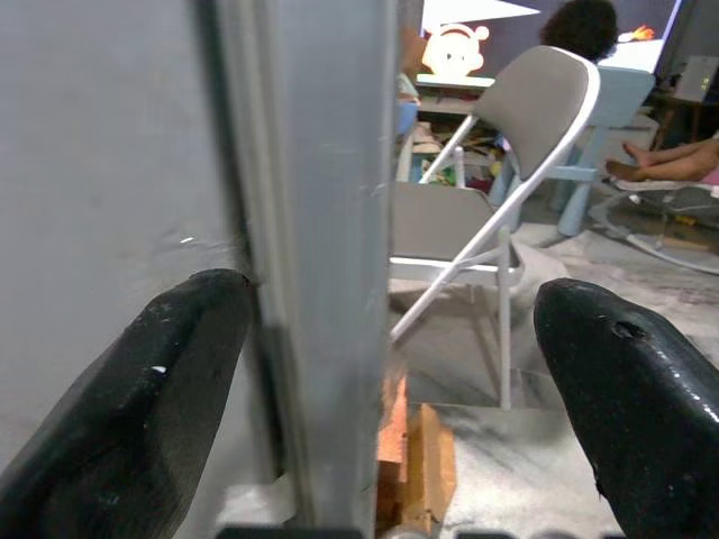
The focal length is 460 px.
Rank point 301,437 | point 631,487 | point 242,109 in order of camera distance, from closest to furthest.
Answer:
point 631,487, point 242,109, point 301,437

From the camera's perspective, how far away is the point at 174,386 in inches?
2.54

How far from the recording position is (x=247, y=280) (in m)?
0.103

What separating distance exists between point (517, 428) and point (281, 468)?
3.141 ft

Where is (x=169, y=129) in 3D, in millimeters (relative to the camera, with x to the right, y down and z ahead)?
(-38, -27, 87)

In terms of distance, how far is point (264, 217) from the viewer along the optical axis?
101 mm

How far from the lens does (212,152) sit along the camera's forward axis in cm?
9.3

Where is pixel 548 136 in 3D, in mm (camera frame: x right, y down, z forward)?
(308, -224, 756)

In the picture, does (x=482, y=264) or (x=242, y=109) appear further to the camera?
(x=482, y=264)

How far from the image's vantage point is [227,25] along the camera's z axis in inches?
3.67

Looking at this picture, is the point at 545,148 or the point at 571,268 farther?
the point at 571,268

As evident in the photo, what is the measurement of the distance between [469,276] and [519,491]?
437mm

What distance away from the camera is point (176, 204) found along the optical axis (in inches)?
3.82

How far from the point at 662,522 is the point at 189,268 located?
9.9cm

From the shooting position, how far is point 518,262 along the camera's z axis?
0.883 metres

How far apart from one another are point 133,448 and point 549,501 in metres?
1.001

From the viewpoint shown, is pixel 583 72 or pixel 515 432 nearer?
pixel 583 72

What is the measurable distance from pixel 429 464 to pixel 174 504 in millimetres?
879

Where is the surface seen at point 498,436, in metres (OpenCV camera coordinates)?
(0.291, 0.362, 0.988)

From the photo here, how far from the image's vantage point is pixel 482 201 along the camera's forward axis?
1.065 meters

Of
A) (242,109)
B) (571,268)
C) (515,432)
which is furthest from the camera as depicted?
(571,268)

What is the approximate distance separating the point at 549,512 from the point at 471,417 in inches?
9.38

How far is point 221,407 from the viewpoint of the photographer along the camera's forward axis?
87 millimetres
